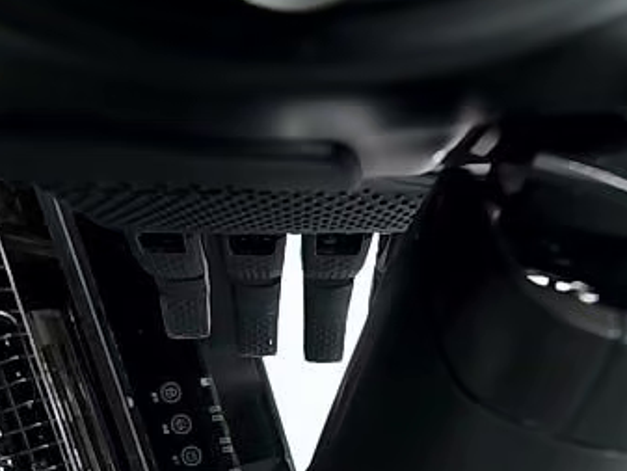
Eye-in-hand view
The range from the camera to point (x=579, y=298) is 6 cm.
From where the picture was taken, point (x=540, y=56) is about 5 cm away.
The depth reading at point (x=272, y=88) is 6 cm.
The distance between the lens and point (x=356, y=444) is 8 cm.
